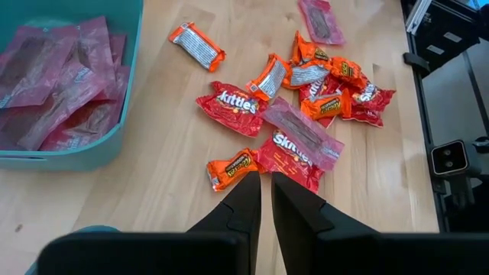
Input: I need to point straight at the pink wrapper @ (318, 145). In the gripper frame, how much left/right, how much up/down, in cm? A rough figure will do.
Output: right 8, down 6
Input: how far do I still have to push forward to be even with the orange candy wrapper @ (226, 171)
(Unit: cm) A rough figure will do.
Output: 13
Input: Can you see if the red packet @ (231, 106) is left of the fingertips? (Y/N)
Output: Y
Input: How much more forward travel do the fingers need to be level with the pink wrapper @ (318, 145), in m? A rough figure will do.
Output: 0.20
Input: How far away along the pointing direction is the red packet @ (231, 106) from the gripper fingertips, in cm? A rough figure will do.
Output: 20
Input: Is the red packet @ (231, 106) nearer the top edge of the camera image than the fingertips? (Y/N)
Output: Y
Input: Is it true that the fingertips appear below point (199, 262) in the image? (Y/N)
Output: N
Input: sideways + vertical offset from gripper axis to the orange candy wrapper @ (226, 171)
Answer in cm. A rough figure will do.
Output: left 3, down 6
